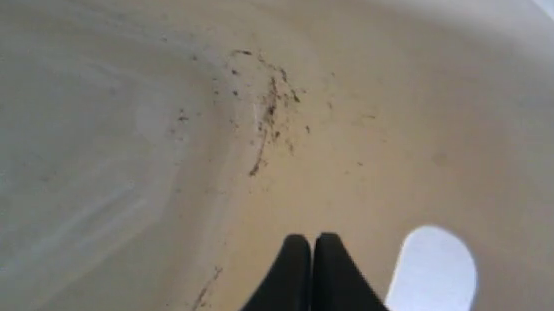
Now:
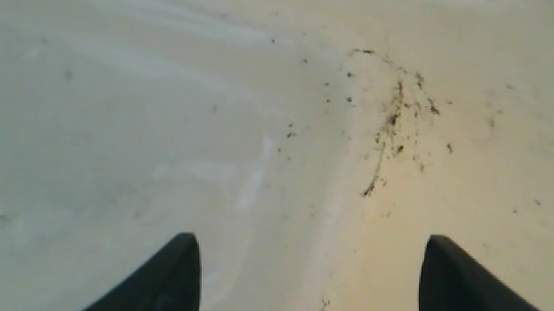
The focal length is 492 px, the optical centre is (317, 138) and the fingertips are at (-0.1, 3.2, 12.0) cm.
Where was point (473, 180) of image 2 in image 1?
[322, 152]
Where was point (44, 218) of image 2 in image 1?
out of view
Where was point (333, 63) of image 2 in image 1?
[218, 61]
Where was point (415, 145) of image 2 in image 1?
[287, 130]
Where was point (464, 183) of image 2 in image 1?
[317, 155]
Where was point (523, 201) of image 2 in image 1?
[351, 164]
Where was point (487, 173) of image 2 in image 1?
[331, 145]
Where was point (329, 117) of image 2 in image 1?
[218, 108]
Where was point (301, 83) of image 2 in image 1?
[192, 77]
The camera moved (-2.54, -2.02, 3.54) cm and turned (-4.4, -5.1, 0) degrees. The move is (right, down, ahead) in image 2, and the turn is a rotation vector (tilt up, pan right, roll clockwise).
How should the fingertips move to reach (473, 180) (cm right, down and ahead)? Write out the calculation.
In image 1: (322, 152)
Lens distortion: small
Corrected for the turn = (322, 152) rotated by (4.4, 5.1, 0) degrees = (366, 114)
Parallax in x = 366 - 473 = -107 px
Pixels from centre = 366 - 317 = 49 px
Depth = (focal length * move right - pixels from centre * move ahead) / parallax = (492 * (-2.54) - 49 * 3.54) / (-107) = (-1249.68 - 173.46) / (-107) = -1423.14 / (-107) = 13.3 cm
Right of the camera = (x - centre x) * depth / focal length = (473 - 317) * 13.3 / 492 = 4.2 cm
Down from the camera = (y - centre y) * depth / focal length = (180 - 138) * 13.3 / 492 = 1.1 cm
From the fingertips = (right, down, depth) - fingertips = (4.2, 1.1, 13.3) - (-0.1, 3.2, 12.0) = (4.3, -2.1, 1.3) cm
Would the fingertips close on that exact spot? no
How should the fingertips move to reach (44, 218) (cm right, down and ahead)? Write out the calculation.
In image 1: out of view, so can't triangulate
Depth ~ 12.7 cm
Right of the camera = (x - centre x) * depth / focal length = (44 - 317) * 12.7 / 492 = -7.0 cm
Down from the camera = (y - centre y) * depth / focal length = (218 - 138) * 12.7 / 492 = 2.1 cm
From the fingertips = (right, down, depth) - fingertips = (-7.0, 2.1, 12.7) - (-0.1, 3.2, 12.0) = (-6.9, -1.1, 0.7) cm
Would the fingertips close on that exact spot? no
